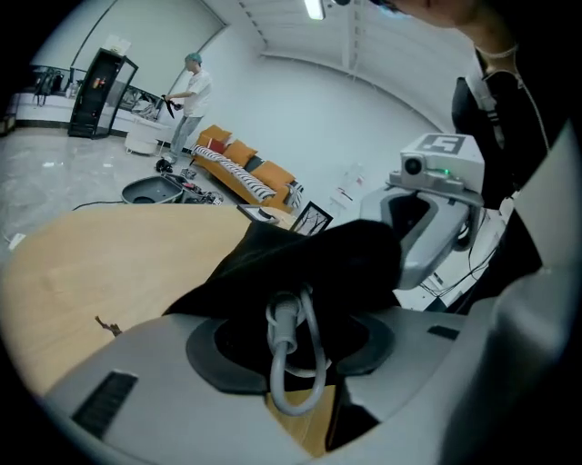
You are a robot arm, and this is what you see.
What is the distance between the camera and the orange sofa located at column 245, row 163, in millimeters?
1934 millimeters
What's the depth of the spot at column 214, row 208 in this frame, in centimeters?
34.6 centimeters
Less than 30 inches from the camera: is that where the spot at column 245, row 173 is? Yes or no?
no
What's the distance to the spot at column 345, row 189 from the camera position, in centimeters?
162.9 centimeters
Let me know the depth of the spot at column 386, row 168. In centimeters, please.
149.1 centimeters
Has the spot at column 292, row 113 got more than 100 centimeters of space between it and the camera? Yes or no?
yes
